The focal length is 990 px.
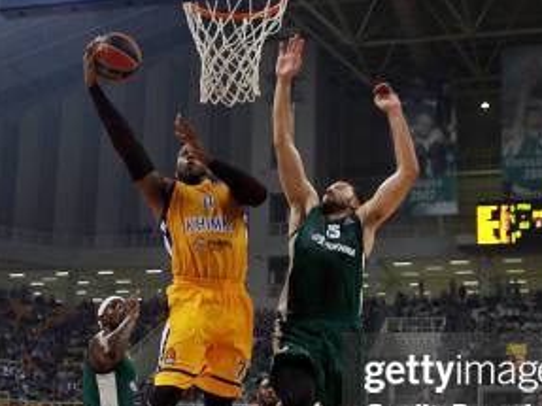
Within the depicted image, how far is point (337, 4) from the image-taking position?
1338 inches

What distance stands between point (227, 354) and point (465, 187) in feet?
127

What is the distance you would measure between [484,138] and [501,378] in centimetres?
1441

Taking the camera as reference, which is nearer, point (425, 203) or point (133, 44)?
point (133, 44)

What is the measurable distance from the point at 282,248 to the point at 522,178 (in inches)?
357

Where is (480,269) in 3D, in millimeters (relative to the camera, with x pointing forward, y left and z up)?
(38362, -8037, -2549)

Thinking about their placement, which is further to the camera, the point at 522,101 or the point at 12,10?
the point at 522,101

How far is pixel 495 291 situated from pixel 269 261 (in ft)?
28.0

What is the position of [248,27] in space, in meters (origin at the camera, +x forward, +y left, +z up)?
(12.05, 0.28, 2.10)

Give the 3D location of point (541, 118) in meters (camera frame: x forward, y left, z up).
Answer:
(34.08, -9.09, 2.84)

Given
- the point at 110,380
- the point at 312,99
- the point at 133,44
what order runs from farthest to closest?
the point at 312,99 > the point at 110,380 > the point at 133,44

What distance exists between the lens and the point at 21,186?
139 ft

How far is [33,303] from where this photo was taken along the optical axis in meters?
40.4

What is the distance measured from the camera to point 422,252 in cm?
3792

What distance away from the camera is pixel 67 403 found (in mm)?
33723

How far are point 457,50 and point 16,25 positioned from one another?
635 inches

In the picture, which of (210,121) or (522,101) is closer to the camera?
(522,101)

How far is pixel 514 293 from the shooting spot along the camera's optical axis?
114 ft

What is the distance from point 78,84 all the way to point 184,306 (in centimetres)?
3899

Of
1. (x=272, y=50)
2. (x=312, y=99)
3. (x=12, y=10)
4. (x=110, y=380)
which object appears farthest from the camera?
(x=312, y=99)

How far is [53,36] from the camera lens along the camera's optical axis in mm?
36481

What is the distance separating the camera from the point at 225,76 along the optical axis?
11.9m

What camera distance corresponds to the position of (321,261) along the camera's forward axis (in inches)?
207
